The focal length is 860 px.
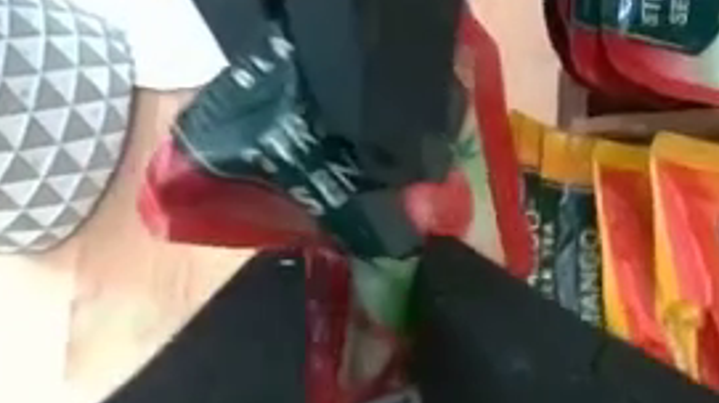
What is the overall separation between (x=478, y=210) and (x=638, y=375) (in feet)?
0.134

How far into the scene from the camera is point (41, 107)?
345 millimetres

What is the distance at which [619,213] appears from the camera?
183 millimetres

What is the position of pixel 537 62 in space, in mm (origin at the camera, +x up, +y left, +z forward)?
(44, -55, 275)

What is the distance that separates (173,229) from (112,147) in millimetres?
294

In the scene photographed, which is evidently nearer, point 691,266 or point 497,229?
point 497,229

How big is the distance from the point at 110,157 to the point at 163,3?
0.257 ft

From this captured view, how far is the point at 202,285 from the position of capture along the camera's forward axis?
0.337 m

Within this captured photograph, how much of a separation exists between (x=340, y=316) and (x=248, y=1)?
38mm

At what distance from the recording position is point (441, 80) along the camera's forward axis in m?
0.100

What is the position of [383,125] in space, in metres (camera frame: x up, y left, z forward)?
(0.008, -0.002, 0.094)

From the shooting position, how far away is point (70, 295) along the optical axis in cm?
38.3

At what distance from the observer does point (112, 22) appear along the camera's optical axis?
0.415 metres

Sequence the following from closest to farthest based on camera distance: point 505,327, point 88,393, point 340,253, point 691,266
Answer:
point 505,327, point 340,253, point 691,266, point 88,393

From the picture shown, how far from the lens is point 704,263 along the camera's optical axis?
16.7 cm

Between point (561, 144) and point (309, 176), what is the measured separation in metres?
0.114

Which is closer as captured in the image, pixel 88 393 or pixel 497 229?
pixel 497 229

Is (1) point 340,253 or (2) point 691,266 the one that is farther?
(2) point 691,266

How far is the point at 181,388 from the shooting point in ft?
0.219

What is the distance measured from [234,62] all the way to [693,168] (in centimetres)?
10.6

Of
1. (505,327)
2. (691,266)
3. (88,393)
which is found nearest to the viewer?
(505,327)

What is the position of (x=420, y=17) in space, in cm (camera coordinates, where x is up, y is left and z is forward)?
(2.1, -0.7, 9.6)

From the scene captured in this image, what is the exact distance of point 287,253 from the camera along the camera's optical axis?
0.324 ft
